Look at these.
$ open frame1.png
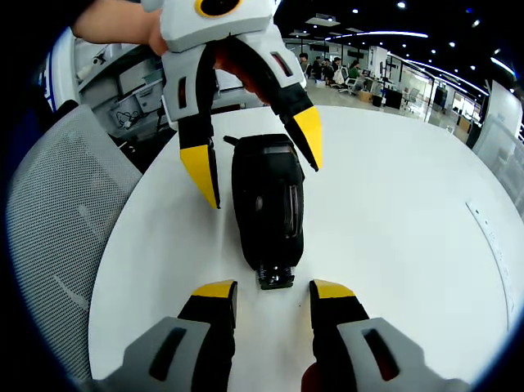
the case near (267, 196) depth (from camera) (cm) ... 10
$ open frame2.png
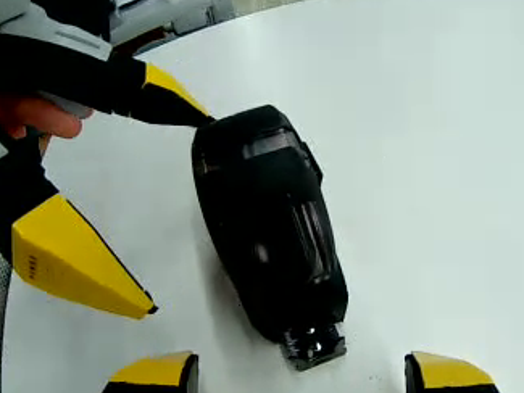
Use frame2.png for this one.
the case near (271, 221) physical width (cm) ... 4
